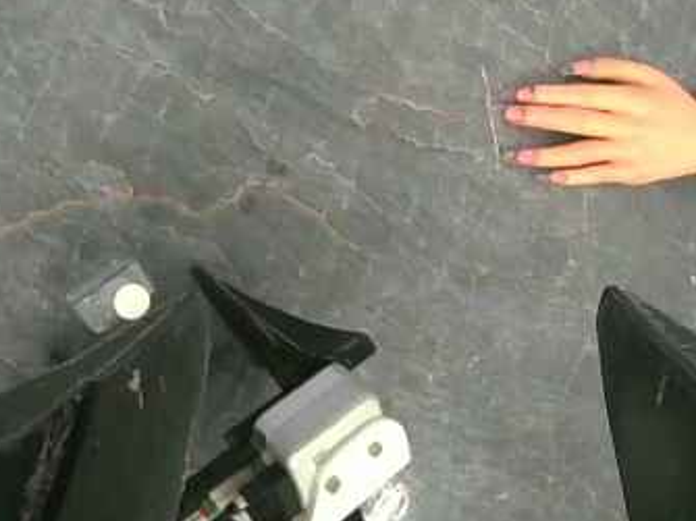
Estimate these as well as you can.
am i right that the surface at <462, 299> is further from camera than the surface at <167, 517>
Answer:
Yes
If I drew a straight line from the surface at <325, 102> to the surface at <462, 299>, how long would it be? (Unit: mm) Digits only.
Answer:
154
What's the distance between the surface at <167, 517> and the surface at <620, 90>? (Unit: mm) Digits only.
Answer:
485
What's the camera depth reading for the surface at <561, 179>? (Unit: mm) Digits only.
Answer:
538
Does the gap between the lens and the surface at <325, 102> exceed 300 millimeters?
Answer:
Yes
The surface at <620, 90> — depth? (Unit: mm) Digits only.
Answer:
537
